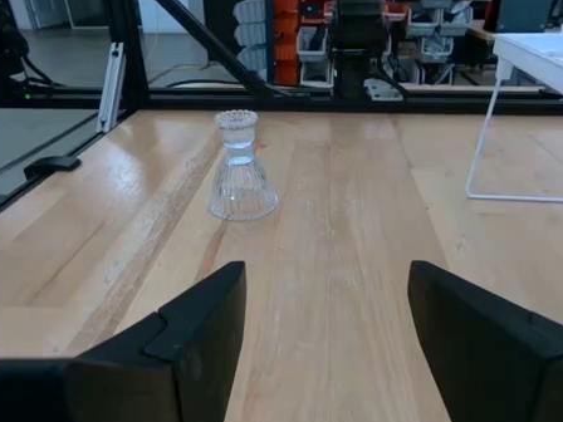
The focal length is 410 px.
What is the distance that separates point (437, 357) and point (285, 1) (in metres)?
2.500

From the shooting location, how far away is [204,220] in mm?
389

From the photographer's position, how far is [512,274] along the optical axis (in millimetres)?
313

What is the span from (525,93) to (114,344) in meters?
0.775

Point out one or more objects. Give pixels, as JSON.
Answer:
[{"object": "clear holder", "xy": [243, 167]}]

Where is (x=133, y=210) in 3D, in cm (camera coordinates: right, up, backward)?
(-14.7, 0.1, -40.6)

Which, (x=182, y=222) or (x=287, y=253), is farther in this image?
(x=182, y=222)

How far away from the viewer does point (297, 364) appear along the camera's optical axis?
0.811 feet

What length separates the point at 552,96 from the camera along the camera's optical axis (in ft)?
2.157

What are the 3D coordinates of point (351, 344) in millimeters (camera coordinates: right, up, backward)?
(44, -85, -259)

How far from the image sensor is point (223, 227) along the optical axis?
378mm

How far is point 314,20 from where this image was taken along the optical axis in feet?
7.151

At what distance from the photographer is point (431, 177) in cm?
45.7

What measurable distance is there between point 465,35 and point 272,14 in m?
1.054

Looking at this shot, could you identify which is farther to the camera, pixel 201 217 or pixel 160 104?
pixel 160 104

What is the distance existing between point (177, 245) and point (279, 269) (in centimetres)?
9.4

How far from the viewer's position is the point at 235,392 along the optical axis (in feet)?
0.763
